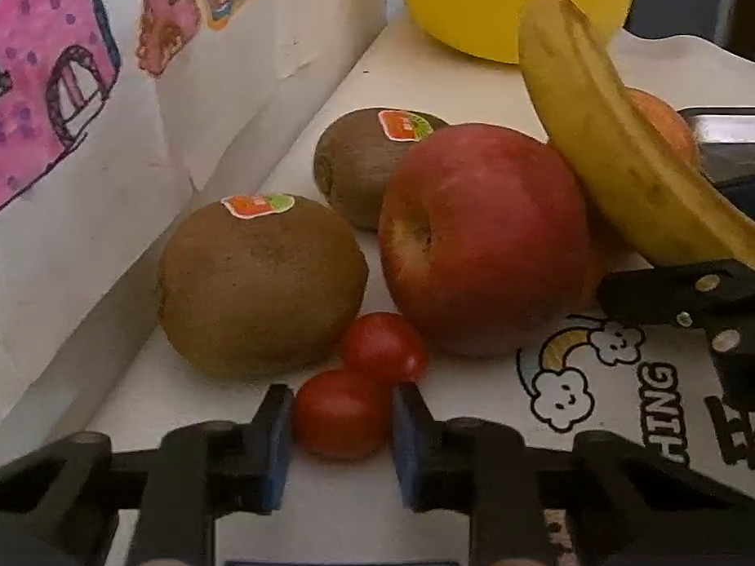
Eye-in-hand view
The photo shows the kiwi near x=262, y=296, relative to the red apple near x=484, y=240, on the left.
Left/right direction to push the red apple to the small cherry tomato near x=344, y=409: left.
In image terms, the vertical direction the kiwi must move to reach the small cherry tomato near x=344, y=409 is down.
The red apple is the target; the vertical direction the small cherry tomato near x=344, y=409 needs to travel in the image is up.
